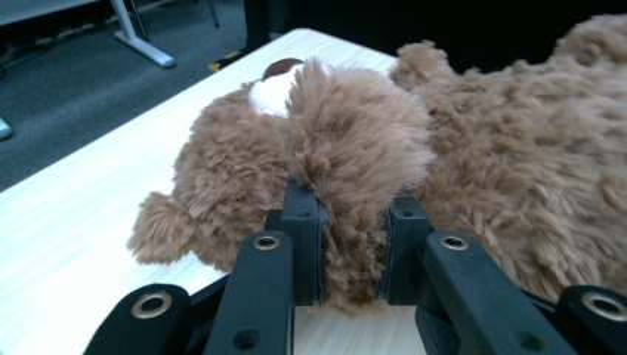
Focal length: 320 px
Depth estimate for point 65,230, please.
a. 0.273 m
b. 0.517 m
a. 0.273 m
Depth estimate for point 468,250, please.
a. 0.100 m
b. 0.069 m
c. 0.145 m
b. 0.069 m
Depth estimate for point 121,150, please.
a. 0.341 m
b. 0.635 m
a. 0.341 m
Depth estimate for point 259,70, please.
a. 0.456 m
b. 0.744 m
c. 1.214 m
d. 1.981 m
a. 0.456 m
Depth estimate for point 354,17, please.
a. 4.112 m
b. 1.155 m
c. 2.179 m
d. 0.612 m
b. 1.155 m
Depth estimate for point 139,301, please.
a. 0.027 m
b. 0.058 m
b. 0.058 m
